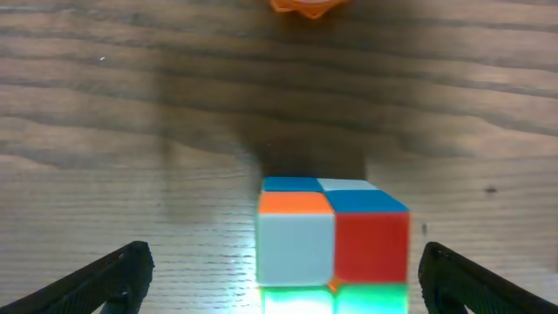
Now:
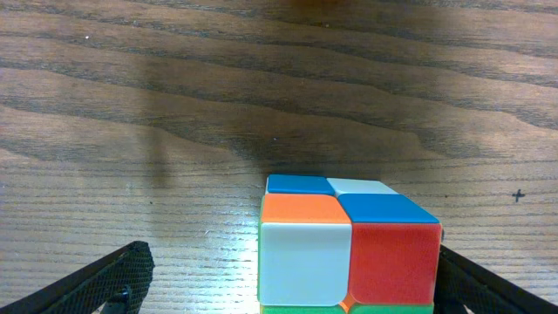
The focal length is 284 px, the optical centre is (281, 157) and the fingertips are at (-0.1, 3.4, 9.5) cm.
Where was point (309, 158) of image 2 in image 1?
[302, 161]
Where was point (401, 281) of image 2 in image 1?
[378, 261]
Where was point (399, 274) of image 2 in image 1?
[376, 255]
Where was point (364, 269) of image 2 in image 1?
[347, 252]
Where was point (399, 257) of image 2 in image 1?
[376, 241]
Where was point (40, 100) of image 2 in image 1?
[61, 115]
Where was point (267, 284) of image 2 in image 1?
[264, 269]
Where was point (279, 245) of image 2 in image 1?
[274, 235]
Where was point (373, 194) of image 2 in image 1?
[356, 190]
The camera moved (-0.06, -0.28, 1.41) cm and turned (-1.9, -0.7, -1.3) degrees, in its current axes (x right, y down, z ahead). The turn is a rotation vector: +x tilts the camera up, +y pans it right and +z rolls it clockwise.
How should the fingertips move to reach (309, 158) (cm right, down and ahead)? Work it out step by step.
Same point in image 1: (302, 161)
Lens distortion: small
Without the rotation = (302, 161) rotated by (1.9, 0.7, 1.3) degrees = (306, 152)
Parallax in y = 152 - 158 = -6 px, too small to triangulate
Depth ≈ 12.4 cm
Right of the camera = (x - centre x) · depth / focal length = (309 - 281) · 12.4 / 284 = 1.2 cm
Down from the camera = (y - centre y) · depth / focal length = (158 - 157) · 12.4 / 284 = 0.0 cm
Offset = (right, down, depth) - fingertips = (1.2, 0.0, 12.4) - (-0.1, 3.4, 9.5) = (1.3, -3.4, 2.9) cm
If I closed now, would that point be between the fingertips? no
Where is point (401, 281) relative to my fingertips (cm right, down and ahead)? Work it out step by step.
Same point in image 1: (378, 261)
Lens distortion: small
Without the rotation = (378, 261) rotated by (1.9, 0.7, 1.3) degrees = (378, 253)
Parallax in y = 253 - 281 = -28 px
Pixels from centre = 253 - 157 = 96 px
Depth = (focal length · move down - pixels from centre · move ahead) / parallax = (284 · (-0.28) - 96 · 1.41) / (-28) = (-79.52 - 135.36) / (-28) = -214.88 / (-28) = 7.7 cm
Right of the camera = (x - centre x) · depth / focal length = (401 - 281) · 7.7 / 284 = 3.3 cm
Down from the camera = (y - centre y) · depth / focal length = (281 - 157) · 7.7 / 284 = 3.4 cm
Offset = (right, down, depth) - fingertips = (3.3, 3.4, 7.7) - (-0.1, 3.4, 9.5) = (3.4, 0.0, -1.8) cm
If I closed now, would that point be between the fingertips? maybe
